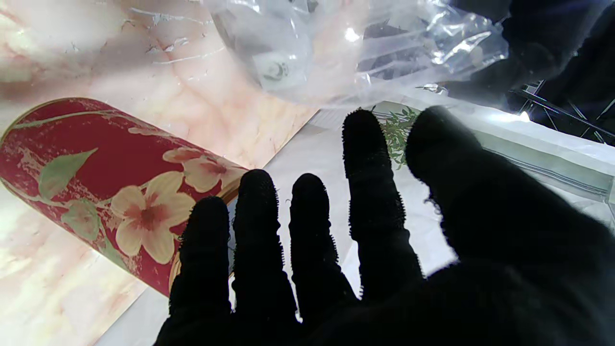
point (160,83) distance to camera: 28.7 centimeters.
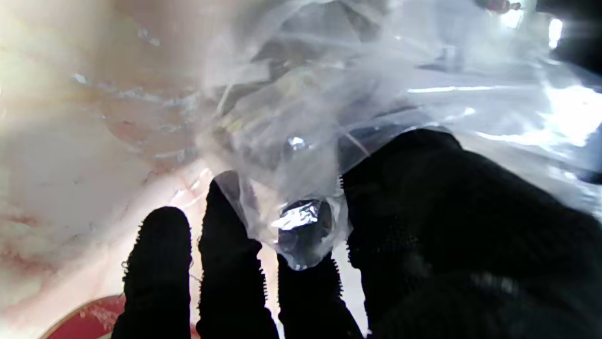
point (81,223) distance to camera: 21.0 centimeters.
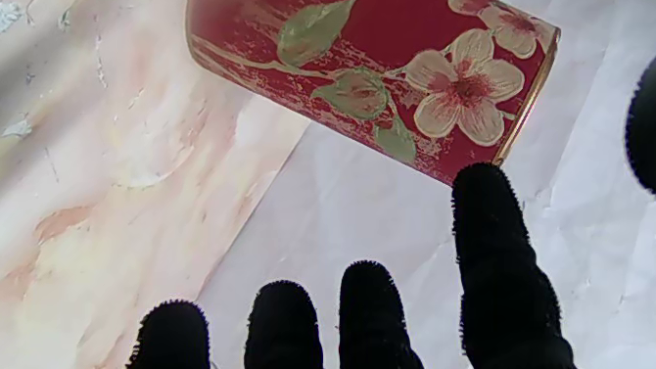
point (554,233) distance to camera: 49.4 centimeters.
